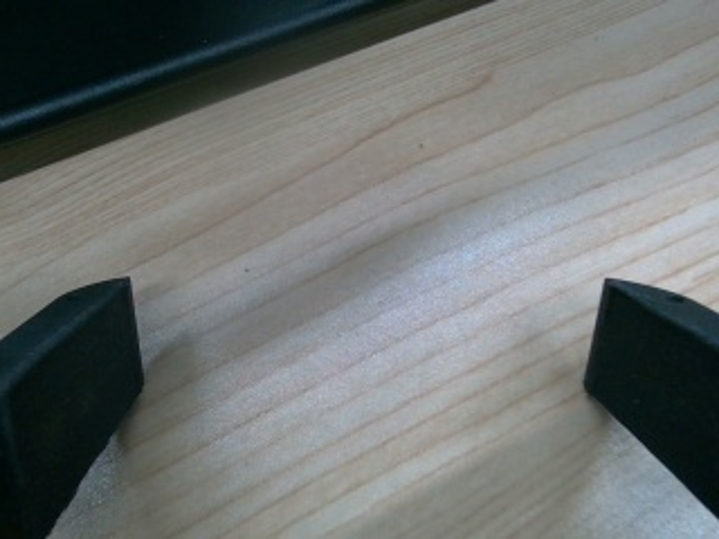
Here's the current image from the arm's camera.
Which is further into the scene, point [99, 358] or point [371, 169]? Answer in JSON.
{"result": "point [371, 169]"}
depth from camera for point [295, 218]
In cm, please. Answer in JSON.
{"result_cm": 13.5}
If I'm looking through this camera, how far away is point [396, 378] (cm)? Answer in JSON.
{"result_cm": 12.1}
